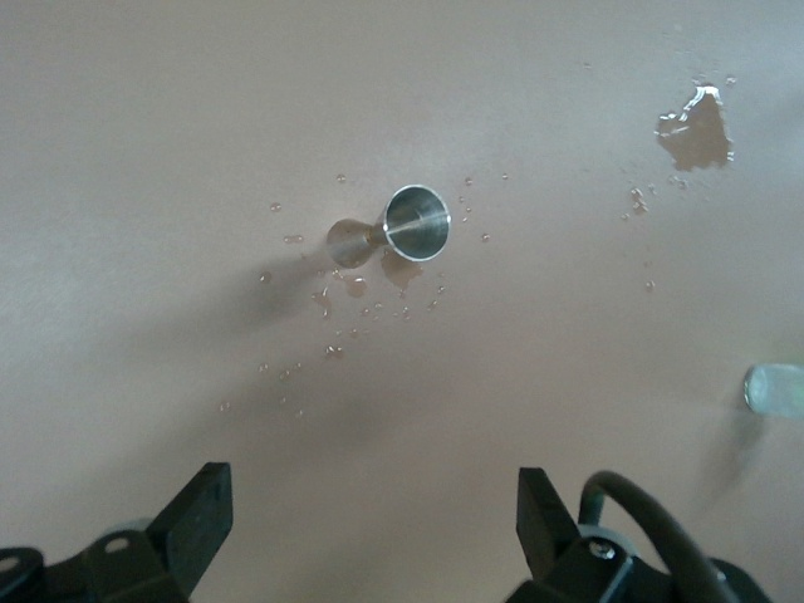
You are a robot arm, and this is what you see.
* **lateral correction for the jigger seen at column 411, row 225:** right
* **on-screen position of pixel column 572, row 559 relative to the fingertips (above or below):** below
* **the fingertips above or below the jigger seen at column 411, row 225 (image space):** below
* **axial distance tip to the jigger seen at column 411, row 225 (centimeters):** 16.8
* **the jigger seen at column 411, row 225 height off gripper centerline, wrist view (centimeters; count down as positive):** -10.2
